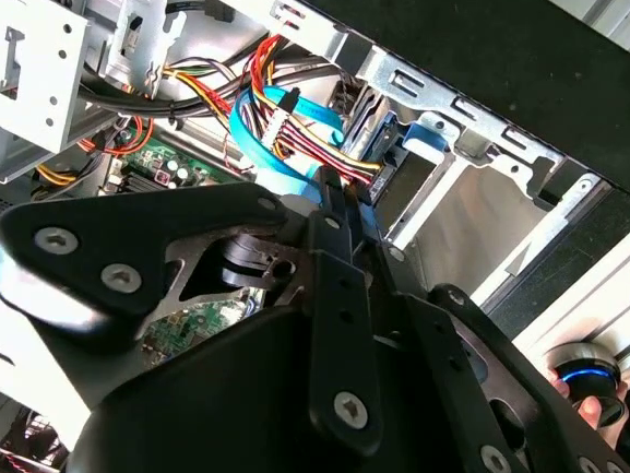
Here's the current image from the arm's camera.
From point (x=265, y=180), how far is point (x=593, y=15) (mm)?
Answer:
264 mm
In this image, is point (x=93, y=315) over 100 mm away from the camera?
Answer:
no
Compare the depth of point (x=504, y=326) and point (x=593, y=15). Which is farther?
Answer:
point (x=593, y=15)
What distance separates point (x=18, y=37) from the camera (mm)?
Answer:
163 mm
